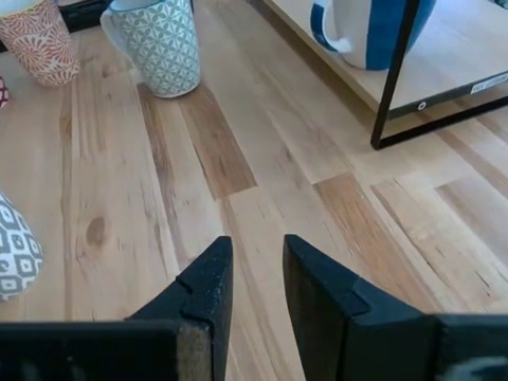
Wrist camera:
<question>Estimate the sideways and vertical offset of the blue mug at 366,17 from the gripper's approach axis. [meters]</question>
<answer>It's 0.103 m to the right and 0.090 m up in the gripper's frame.</answer>
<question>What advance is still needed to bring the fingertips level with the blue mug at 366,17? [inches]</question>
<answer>8.4 in along the approach axis.</answer>
